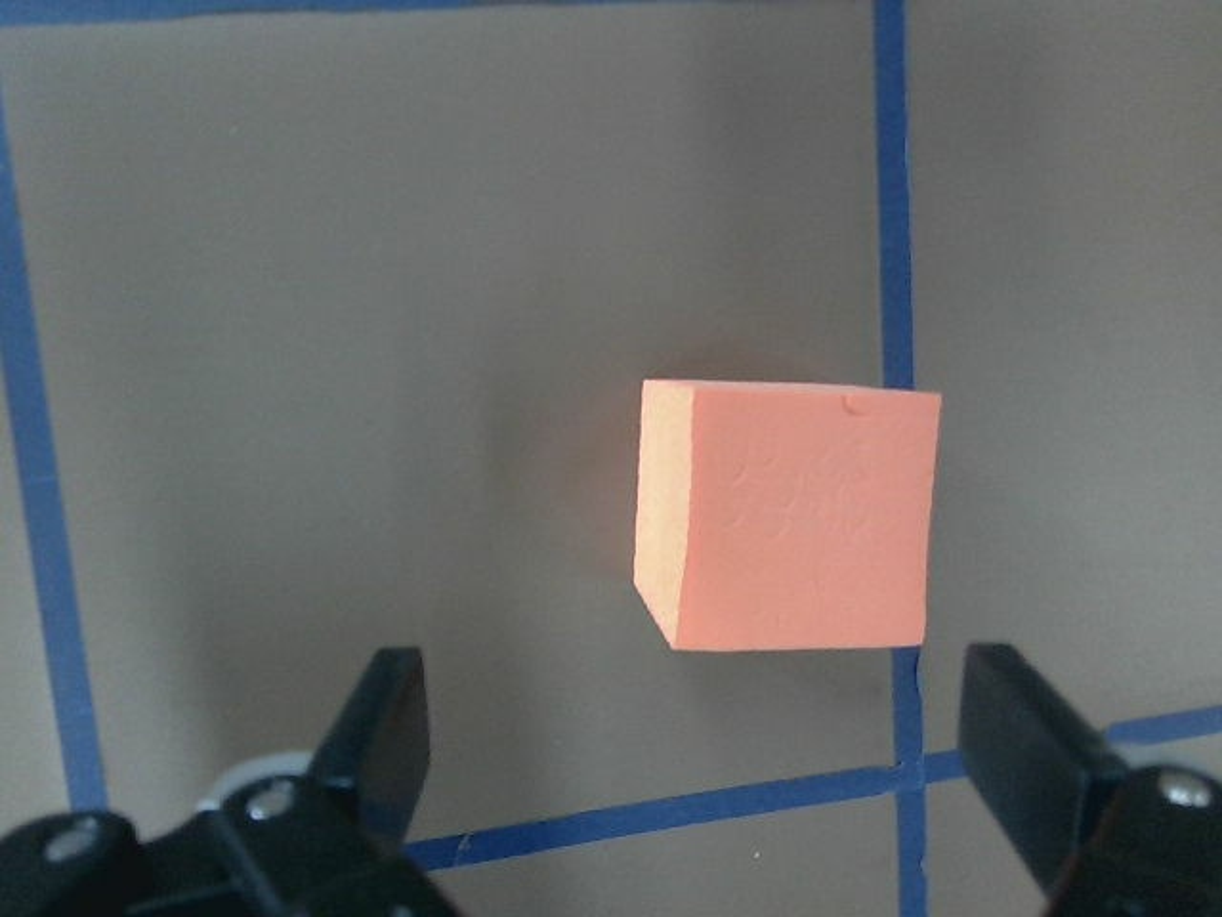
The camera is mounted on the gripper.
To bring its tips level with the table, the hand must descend 10.4 cm.
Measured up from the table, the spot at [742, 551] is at 5.9 cm.
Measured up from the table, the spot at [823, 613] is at 6.0 cm.
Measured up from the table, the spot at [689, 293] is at 0.0 cm.
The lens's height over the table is 25.4 cm.
